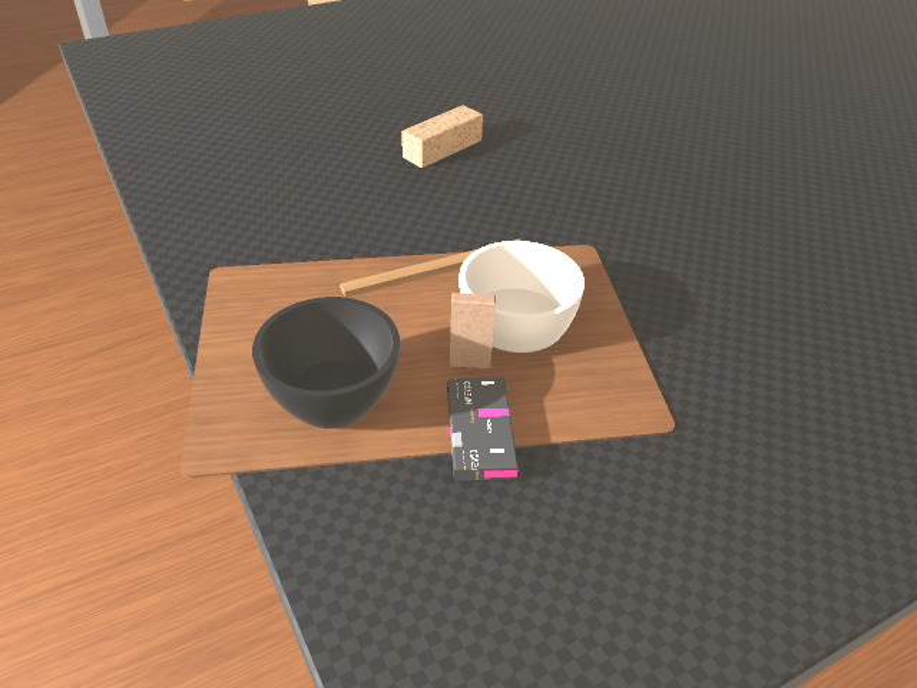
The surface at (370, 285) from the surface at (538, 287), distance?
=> approximately 0.134 metres
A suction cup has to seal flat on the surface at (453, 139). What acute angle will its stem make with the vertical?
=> approximately 90°
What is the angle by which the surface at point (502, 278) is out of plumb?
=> approximately 17°
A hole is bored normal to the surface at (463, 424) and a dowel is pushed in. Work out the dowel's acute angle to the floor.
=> approximately 90°
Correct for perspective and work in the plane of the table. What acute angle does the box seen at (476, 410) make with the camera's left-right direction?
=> approximately 86°
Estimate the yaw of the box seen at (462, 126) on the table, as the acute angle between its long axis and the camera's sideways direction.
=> approximately 45°
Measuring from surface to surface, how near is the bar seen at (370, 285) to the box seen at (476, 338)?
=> approximately 0.096 metres
